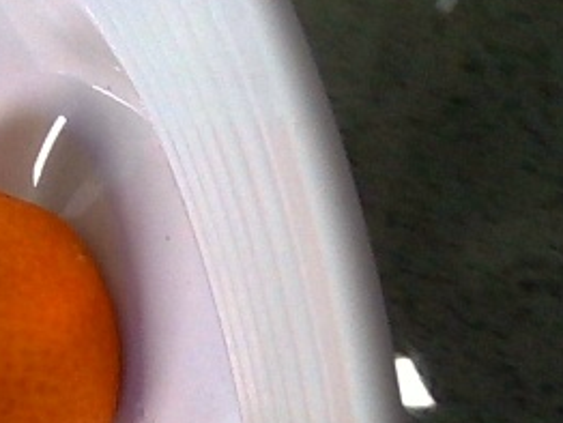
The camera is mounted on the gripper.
- Taking depth into account, what's the distance between the plate @ (x=153, y=78) and the spot at pixel (x=387, y=16)? Use a full sentence.
- Between the plate @ (x=153, y=78) and the spot at pixel (x=387, y=16), the distance is 0.098 m.
- Can you tell if the plate @ (x=153, y=78) is more than 0.06 m away from the camera? Yes or no?
- yes
- Compare the depth of the spot at pixel (x=39, y=46) and the spot at pixel (x=387, y=16); which is closer to the camera? Use a full sentence.
- Between the spot at pixel (x=39, y=46) and the spot at pixel (x=387, y=16), the lens is nearest to the spot at pixel (x=39, y=46).
- At what distance from the camera does the spot at pixel (x=497, y=61) appear? Use a full sentence.
- The range from the camera to the spot at pixel (x=497, y=61) is 0.156 m.
- Compared with the spot at pixel (x=321, y=409), is the spot at pixel (x=396, y=305) farther from the camera? Yes or no?
- yes
- Along the viewing direction, how far away is the spot at pixel (x=228, y=147)? Use a full sentence.
- The spot at pixel (x=228, y=147) is at a depth of 0.076 m.
- Looking at this photo, what's the depth of the spot at pixel (x=486, y=293)? Use a full sentence.
- Along the camera's viewing axis, the spot at pixel (x=486, y=293) is 0.162 m out.
